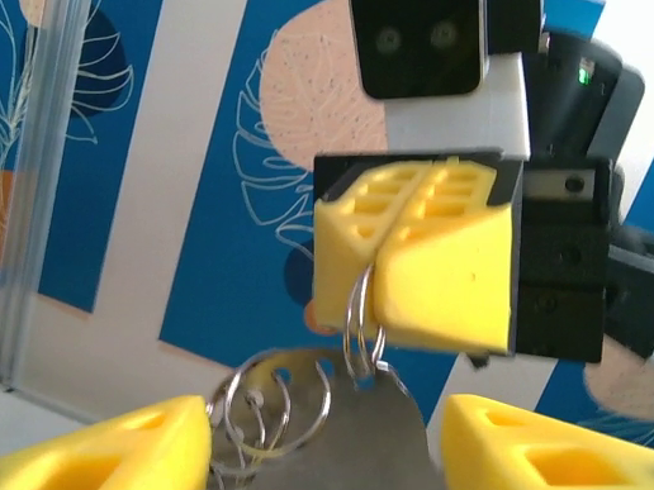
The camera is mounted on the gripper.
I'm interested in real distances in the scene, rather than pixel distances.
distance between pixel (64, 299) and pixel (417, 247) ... 78.7 centimeters
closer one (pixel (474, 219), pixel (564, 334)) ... Pixel (474, 219)
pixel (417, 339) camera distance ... 10.8 centimeters
